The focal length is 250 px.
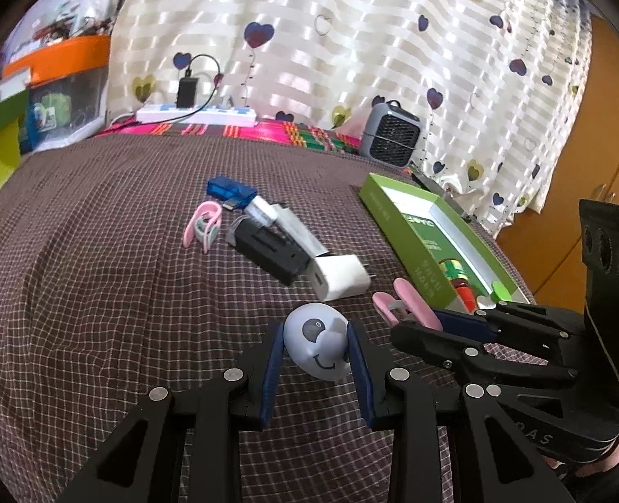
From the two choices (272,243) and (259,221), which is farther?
(259,221)

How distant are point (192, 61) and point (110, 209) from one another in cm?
44.6

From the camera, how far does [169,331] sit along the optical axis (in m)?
0.131

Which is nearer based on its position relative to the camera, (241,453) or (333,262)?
(241,453)

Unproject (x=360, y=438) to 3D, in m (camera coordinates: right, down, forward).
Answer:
(0.029, 0.107, 0.115)

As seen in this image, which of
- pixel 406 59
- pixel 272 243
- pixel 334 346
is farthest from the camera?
pixel 406 59

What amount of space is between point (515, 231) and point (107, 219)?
1216 millimetres

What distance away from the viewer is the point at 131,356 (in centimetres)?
10.6

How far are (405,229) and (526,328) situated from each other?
0.157 metres

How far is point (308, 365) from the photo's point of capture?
0.112m

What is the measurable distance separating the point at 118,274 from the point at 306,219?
182 mm

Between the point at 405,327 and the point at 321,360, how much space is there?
48 millimetres

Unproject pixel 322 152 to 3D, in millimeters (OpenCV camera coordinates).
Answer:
(22, -181, 436)

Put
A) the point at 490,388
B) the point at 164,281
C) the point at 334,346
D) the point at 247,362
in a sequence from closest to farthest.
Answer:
the point at 490,388 < the point at 247,362 < the point at 334,346 < the point at 164,281

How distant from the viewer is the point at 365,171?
0.429m

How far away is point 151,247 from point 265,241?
92 mm

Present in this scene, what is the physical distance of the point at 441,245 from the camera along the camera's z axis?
1.011ft

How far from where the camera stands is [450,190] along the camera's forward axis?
30.37 inches

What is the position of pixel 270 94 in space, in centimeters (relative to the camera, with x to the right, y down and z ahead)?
(-9.2, -36.6, 50.0)

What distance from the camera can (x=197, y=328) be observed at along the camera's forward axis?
139 millimetres

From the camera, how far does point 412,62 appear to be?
1.534 feet

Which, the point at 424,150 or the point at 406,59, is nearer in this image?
the point at 406,59

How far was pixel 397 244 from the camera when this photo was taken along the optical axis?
255mm
